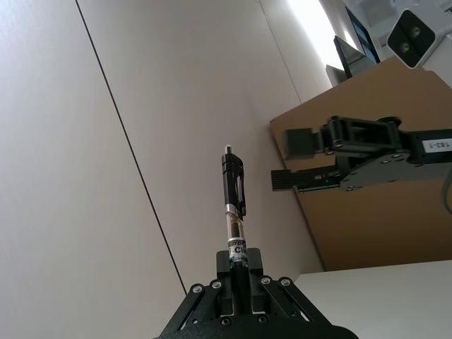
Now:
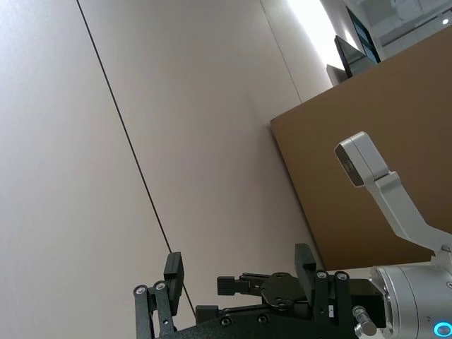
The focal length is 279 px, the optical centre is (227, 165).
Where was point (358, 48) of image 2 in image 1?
[357, 48]
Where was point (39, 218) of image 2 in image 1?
[38, 221]
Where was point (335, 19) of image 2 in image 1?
[334, 20]
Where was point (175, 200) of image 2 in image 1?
[175, 202]
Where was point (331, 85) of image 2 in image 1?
[331, 86]
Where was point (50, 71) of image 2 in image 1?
[49, 73]
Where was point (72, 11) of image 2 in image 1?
[71, 12]
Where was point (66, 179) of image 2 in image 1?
[65, 182]
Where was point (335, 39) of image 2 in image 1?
[334, 39]
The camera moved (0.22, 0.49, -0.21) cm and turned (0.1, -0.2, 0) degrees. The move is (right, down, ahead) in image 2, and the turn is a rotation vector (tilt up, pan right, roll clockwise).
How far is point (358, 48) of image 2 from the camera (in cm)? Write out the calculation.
In image 1: (357, 48)
Lens distortion: small
Without the rotation = (357, 48) rotated by (-0.1, 0.2, 0) degrees = (358, 48)
Disparity in x = 358 - 358 = 0 px, too small to triangulate
Depth: about 248.1 cm
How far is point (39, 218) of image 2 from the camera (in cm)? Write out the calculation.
In image 1: (38, 221)
Lens distortion: small
Without the rotation = (38, 221) rotated by (-0.1, 0.2, 0) degrees = (39, 221)
Disparity in y = 221 - 218 = 3 px, too small to triangulate
Depth: about 42.0 cm
